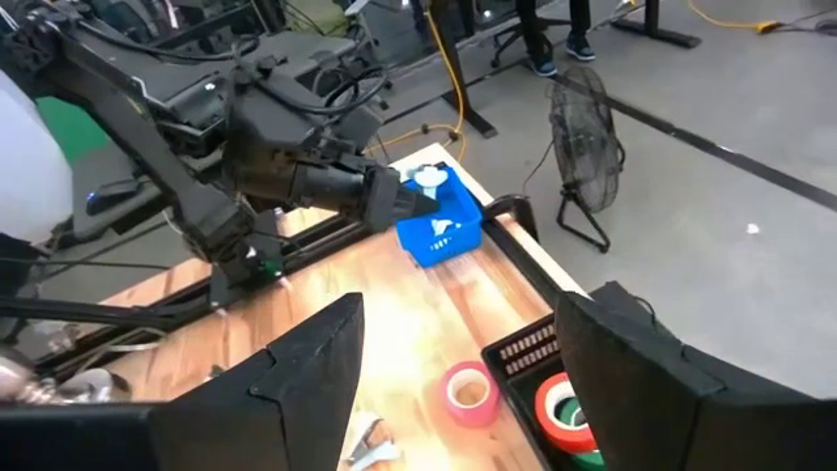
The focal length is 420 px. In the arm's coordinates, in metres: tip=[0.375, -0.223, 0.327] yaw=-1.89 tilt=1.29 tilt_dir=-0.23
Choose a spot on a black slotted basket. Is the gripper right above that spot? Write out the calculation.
Black slotted basket: at (521, 357)
Where the gripper would land: below the picture
Gap right in the picture ≈ 0.002 m
Gap up in the picture ≈ 0.194 m
Picture right, in the arm's axes = (cos(yaw), sin(yaw)) = (cos(-1.89), sin(-1.89)) = (-0.314, -0.949)
Picture up, in the arm's axes = (-sin(yaw), cos(yaw)) = (0.949, -0.314)
Move = gap right · picture right + gap up · picture up = 0.002 · (-0.314, -0.949) + 0.194 · (0.949, -0.314) = (0.183, -0.063) m
New position = tip + move = (0.375, -0.223) + (0.183, -0.063) = (0.558, -0.286) m
Length of the move = √(0.183² + (-0.063)²) = 0.194 m
Lined up (within 0.02 m)? 0.194 ≥ 0.02, so no
